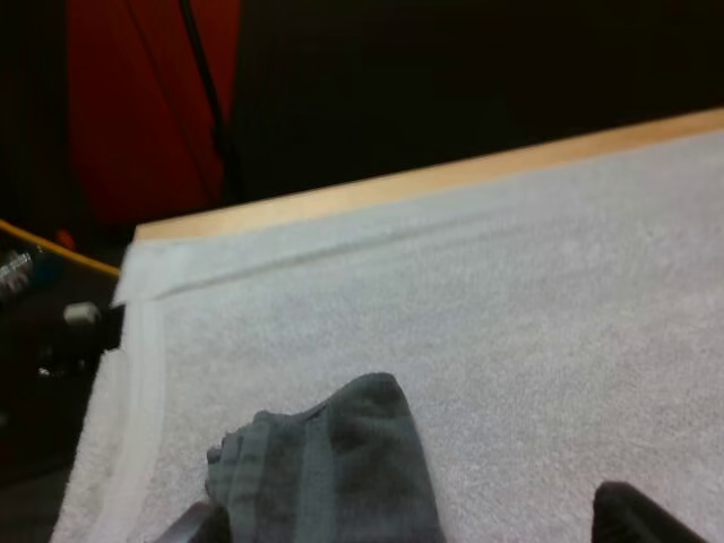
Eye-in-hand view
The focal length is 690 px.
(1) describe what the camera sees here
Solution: A dark grey-green cloth lies bunched up on a light towel-like covering over a wood-edged table, with a dark background and something red at the upper left.
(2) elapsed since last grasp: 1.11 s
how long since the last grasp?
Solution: 1.11 s
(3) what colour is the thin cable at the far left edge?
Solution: yellow
(4) Is pixel (336, 485) nearer the camera than pixel (365, 372), or is it the reverse?
Solution: pixel (336, 485)
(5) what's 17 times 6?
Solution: 17 times 6 is 102.
